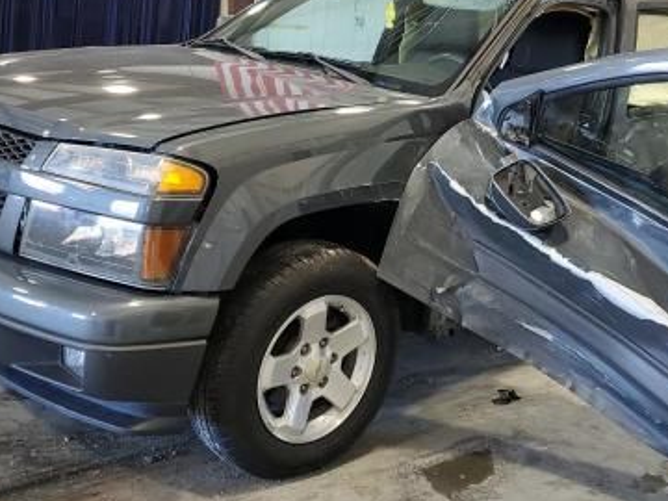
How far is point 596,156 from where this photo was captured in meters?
2.61

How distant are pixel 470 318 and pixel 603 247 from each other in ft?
1.38

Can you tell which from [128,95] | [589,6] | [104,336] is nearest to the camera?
[104,336]

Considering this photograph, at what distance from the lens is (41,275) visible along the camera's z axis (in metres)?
2.31

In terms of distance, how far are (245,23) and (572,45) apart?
1.37 metres

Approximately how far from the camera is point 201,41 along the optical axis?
12.1 feet

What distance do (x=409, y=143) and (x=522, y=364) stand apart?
1494 millimetres

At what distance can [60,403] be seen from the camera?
2.39 m

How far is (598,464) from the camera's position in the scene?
3022mm

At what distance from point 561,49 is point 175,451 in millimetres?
1985

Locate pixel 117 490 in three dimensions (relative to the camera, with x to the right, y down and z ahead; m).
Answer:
(-0.61, 0.68, 2.63)

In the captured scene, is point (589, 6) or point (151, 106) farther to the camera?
point (589, 6)

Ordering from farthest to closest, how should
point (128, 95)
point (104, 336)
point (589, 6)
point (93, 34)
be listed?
point (93, 34)
point (589, 6)
point (128, 95)
point (104, 336)

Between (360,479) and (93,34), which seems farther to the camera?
(93,34)

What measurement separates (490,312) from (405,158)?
21.4 inches

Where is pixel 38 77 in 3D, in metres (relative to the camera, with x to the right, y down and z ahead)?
(-0.90, -0.53, 2.77)

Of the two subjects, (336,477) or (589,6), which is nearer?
(336,477)

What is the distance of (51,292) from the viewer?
7.35 ft

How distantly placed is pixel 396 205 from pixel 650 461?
1.31 metres

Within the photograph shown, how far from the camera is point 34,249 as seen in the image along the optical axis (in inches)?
92.6

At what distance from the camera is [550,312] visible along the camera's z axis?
242 centimetres

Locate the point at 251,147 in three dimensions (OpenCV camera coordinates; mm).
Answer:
(-215, -270, 2346)

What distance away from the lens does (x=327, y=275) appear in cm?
254
